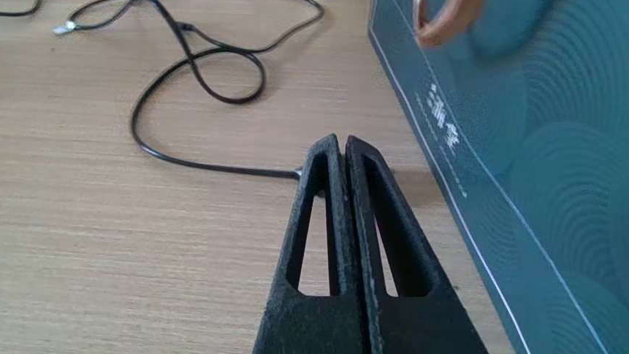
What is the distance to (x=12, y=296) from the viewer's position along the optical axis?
24.4 centimetres

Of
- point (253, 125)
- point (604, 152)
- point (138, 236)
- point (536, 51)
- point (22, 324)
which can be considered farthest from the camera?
point (253, 125)

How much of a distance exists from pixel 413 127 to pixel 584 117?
6.77 inches

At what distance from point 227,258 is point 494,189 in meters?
0.15

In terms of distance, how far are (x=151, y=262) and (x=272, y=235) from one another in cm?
6.9

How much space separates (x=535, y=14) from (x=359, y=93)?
191mm

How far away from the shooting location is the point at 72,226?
27.4 cm

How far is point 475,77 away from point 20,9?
0.43m

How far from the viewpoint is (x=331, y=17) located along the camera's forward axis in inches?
17.02

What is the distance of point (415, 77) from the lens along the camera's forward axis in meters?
0.31

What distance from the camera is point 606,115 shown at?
0.15 m

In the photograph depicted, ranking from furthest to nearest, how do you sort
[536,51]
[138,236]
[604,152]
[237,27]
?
1. [237,27]
2. [138,236]
3. [536,51]
4. [604,152]

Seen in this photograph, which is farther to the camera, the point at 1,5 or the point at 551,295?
the point at 1,5

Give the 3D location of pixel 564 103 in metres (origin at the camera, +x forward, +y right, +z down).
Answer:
(0.168, 0.091, -0.027)

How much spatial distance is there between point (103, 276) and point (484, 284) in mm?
209

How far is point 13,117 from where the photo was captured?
13.28 inches

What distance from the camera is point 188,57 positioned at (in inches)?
14.99

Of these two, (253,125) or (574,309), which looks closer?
(574,309)

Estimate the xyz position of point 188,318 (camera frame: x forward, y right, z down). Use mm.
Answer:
(238, -64, 73)

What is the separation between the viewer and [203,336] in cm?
23.2

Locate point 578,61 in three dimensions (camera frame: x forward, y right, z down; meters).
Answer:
(0.158, 0.090, -0.039)

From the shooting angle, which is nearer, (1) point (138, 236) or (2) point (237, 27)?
(1) point (138, 236)

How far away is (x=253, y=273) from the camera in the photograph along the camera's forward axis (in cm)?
25.7
